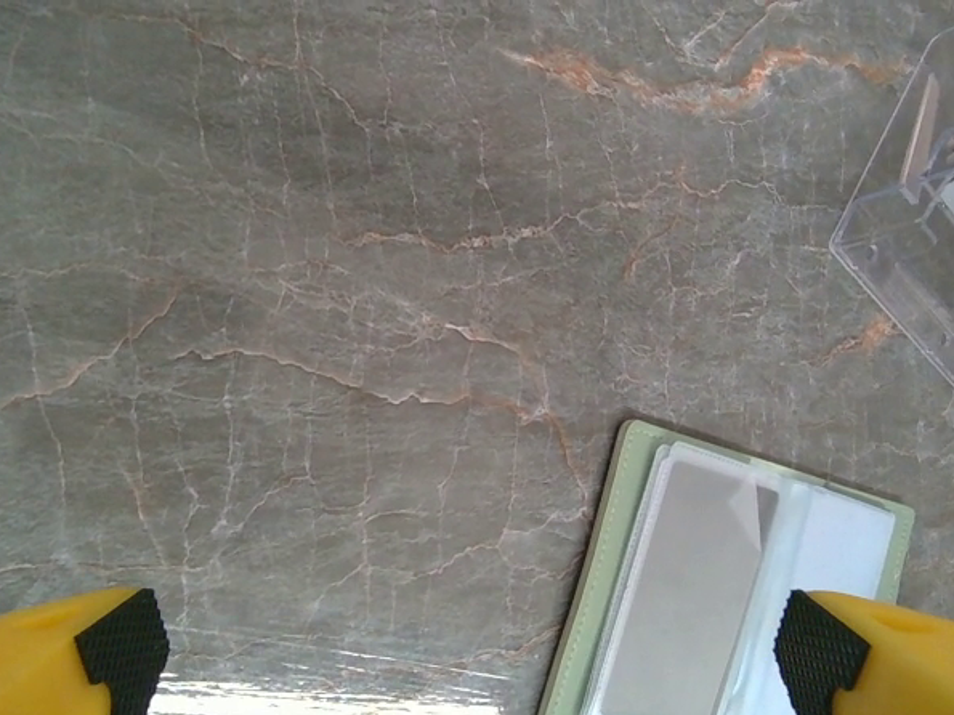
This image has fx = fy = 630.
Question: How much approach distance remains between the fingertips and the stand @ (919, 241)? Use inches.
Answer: Approximately 6.9 inches.

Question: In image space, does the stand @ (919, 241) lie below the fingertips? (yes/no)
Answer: No.

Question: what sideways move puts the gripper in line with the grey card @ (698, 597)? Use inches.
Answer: My estimate is 3.1 inches right.

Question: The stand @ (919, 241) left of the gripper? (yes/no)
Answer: No

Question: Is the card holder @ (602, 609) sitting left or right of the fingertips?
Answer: right

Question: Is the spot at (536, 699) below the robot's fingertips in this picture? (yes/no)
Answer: Yes.

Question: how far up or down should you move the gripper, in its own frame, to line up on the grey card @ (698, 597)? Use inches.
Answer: The up/down move of the end effector in its own frame that lines it up with the grey card @ (698, 597) is 3.4 inches down.

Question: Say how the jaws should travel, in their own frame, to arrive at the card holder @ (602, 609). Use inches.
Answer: It's 1.7 inches right, 3.2 inches down and 3.2 inches forward.

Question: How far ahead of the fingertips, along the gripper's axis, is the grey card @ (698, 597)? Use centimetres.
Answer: The grey card @ (698, 597) is 9.3 centimetres ahead.

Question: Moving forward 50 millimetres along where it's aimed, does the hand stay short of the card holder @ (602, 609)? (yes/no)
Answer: Yes

